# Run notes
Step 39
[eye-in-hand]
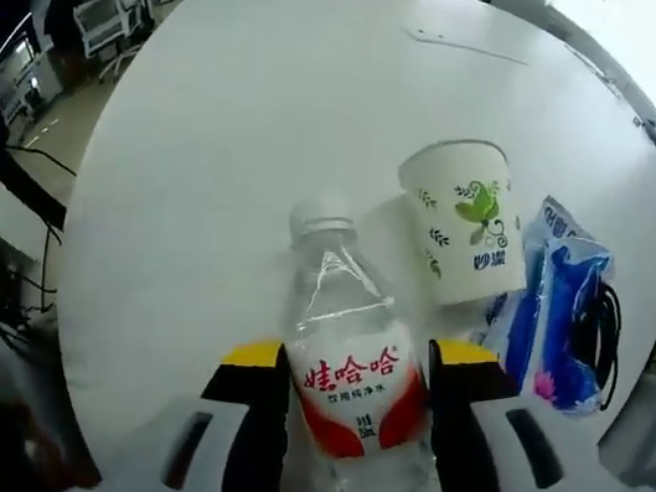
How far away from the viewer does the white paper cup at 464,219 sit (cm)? 10.8
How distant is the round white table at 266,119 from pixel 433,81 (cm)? 19.0
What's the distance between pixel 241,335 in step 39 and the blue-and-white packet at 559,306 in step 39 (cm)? 20.4
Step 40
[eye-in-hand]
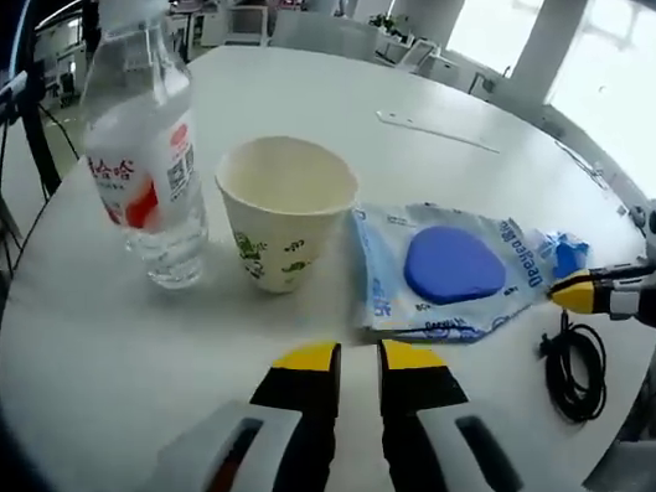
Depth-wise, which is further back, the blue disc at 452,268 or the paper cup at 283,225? blue disc
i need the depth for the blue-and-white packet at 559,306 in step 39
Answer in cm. 12.2
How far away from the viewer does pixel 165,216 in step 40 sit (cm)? 10.6
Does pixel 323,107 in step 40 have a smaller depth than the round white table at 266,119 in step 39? no
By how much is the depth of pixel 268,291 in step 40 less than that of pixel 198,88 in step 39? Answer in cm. 4.4
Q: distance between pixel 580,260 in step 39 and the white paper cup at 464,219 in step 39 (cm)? 12.4
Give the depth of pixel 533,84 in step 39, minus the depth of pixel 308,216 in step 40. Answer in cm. 16.7
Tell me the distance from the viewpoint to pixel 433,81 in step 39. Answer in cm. 23.3
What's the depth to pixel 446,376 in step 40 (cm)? 7.9
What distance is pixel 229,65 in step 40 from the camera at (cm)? 50.0
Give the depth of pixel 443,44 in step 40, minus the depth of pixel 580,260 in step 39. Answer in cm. 303.4
